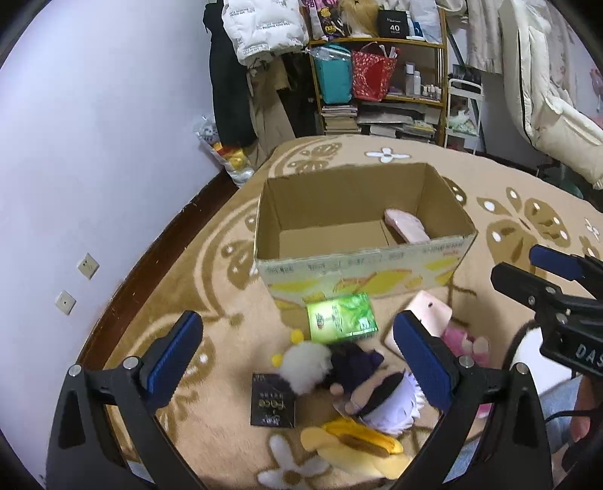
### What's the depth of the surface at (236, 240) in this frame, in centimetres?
About 41.5 cm.

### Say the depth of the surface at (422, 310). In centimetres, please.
21.5 cm.

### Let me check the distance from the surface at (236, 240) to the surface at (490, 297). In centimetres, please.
Approximately 43.4 cm.

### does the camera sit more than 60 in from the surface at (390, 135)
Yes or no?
no

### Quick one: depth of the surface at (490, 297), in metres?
About 0.246 m from the camera.

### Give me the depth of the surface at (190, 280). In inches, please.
About 14.5 in.

